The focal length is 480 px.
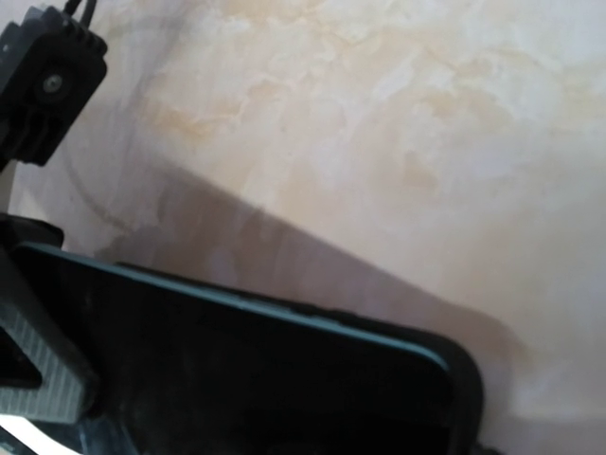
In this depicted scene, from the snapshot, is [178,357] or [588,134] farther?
[178,357]

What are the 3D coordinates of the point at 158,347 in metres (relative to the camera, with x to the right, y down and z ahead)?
(-0.036, 0.031, 0.120)

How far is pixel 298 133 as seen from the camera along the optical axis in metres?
0.145

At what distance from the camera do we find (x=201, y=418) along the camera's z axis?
11.2 centimetres

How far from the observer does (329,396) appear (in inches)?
3.95

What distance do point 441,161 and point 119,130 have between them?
6.44 inches

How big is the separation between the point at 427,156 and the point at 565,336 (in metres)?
0.053

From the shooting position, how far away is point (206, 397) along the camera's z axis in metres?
0.112

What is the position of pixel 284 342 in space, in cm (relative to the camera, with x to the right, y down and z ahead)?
(-0.3, 2.6, 10.6)

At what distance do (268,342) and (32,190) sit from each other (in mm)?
249

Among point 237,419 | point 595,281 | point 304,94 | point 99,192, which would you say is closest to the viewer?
point 595,281

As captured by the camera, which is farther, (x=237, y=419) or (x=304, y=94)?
(x=304, y=94)

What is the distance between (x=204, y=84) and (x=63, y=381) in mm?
118

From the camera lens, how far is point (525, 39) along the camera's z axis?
0.341 feet

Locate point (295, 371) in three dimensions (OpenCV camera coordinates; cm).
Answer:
(-0.1, 3.2, 10.4)

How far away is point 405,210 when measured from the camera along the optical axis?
118 mm

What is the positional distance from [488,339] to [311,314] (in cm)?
4.0

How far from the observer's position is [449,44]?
0.384 ft

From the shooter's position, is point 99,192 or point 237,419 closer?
point 237,419

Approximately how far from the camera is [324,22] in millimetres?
146

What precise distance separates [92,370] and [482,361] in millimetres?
102

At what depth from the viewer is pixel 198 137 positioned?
0.178m

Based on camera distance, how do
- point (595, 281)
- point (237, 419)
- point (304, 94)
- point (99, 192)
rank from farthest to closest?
point (99, 192)
point (304, 94)
point (237, 419)
point (595, 281)
